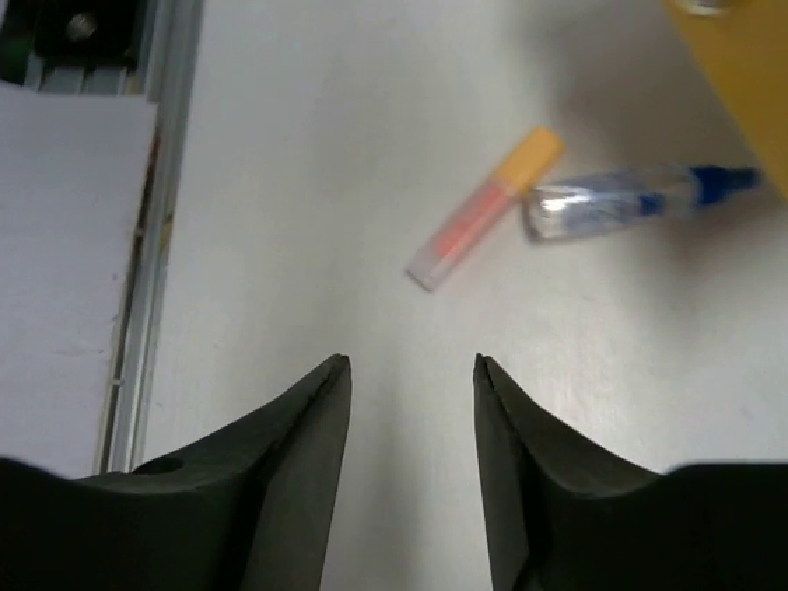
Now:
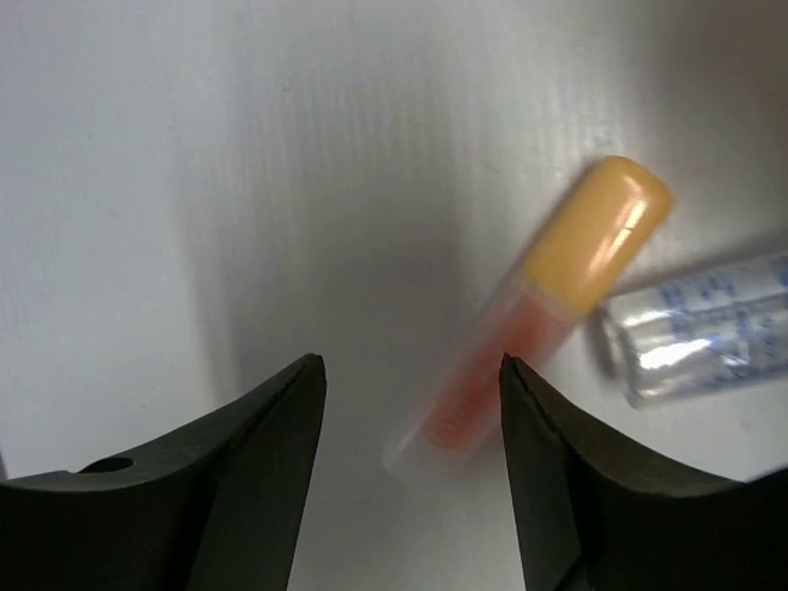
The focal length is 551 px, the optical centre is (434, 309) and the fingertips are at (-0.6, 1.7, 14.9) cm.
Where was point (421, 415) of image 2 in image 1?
[430, 233]
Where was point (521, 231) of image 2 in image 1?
[496, 161]
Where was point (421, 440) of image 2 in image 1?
[429, 249]
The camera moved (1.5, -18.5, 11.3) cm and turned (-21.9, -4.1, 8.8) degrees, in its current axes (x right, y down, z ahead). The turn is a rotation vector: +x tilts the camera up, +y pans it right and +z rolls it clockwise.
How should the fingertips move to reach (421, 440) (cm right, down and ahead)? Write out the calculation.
Same point in image 1: (429, 249)
Lens distortion: small
With the camera's turn undone = (429, 249) rotated by (21.9, 4.1, -8.8) degrees = (443, 14)
Disparity in y = 14 - 440 = -426 px
Pixels from centre = 14 - 309 = -295 px
Depth = (focal length * move down - pixels from centre * move ahead) / disparity = (551 * (-18.5) - (-295) * 11.3) / (-426) = (-10193.5 - (-3333.5)) / (-426) = -6860 / (-426) = 16.1 cm
Right of the camera = (x - centre x) * depth / focal length = (421 - 434) * 16.1 / 551 = -0.4 cm
Down from the camera = (y - centre y) * depth / focal length = (440 - 309) * 16.1 / 551 = 3.8 cm
Offset = (right, down, depth) - fingertips = (-0.4, 3.8, 16.1) - (-0.6, 1.7, 14.9) = (0.2, 2.1, 1.2) cm
Is that point where the fingertips would close? no
